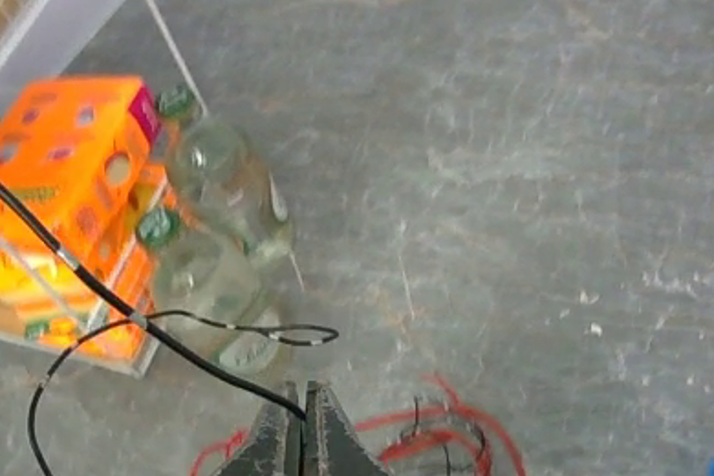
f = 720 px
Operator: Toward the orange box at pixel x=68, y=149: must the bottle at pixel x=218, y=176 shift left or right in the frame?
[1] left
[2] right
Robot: 1
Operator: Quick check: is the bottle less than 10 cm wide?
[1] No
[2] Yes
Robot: 2
